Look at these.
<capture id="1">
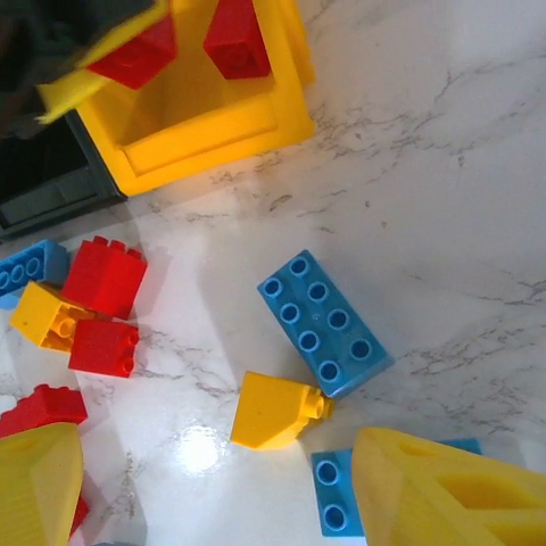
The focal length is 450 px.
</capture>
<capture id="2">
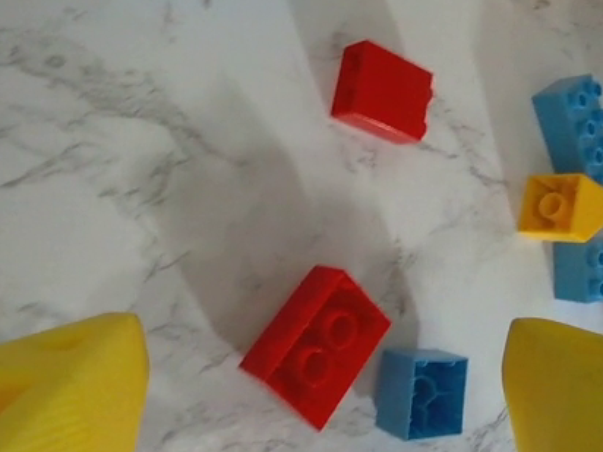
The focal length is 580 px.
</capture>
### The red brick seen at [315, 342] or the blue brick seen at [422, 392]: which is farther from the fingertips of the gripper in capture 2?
blue brick

